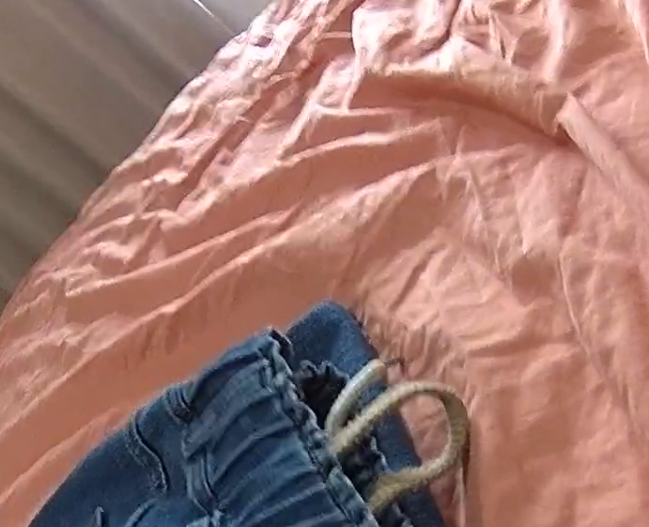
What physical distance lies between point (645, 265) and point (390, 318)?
0.129 metres

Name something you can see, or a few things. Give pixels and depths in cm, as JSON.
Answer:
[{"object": "elastic waistband", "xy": [277, 483], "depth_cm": 24.8}, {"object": "tan drawstring", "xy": [455, 427], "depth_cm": 24.0}]

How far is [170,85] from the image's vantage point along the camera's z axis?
1.628 metres

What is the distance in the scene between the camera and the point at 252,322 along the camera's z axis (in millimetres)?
418

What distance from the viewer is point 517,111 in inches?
13.59

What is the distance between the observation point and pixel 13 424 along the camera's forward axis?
24.90 inches

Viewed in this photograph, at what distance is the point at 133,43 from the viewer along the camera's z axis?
1.565 metres

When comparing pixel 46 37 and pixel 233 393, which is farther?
pixel 46 37

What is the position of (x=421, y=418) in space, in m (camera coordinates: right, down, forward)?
(0.037, 0.059, 0.263)

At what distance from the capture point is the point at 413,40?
20.23 inches

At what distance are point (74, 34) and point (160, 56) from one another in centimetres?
21.8

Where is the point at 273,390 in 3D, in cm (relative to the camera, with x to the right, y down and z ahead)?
(-2.1, 5.0, 27.8)

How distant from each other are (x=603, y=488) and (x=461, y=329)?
100 mm

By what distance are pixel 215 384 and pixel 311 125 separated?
0.276 m

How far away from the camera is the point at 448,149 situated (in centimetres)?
38.1

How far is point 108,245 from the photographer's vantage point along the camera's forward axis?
814 millimetres

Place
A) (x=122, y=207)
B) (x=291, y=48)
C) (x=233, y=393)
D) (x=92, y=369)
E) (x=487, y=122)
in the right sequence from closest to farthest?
(x=233, y=393) → (x=487, y=122) → (x=92, y=369) → (x=291, y=48) → (x=122, y=207)

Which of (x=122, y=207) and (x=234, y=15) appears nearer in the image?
(x=122, y=207)
